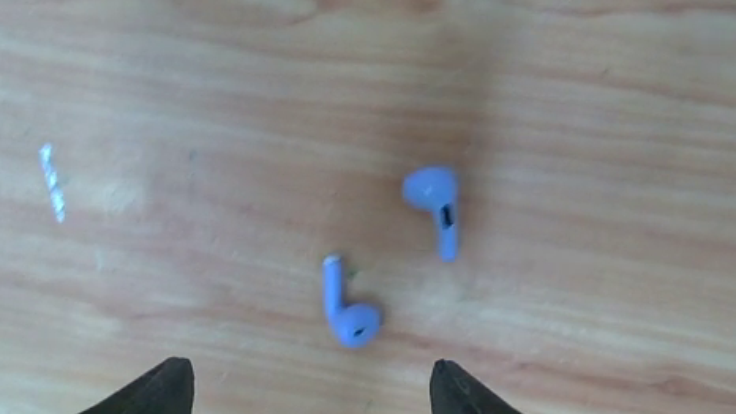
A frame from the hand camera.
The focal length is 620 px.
(1) Is the earbud located at (352, 323) within a radius of 0.03 m around the gripper fingertips? Return a boolean.
Solution: false
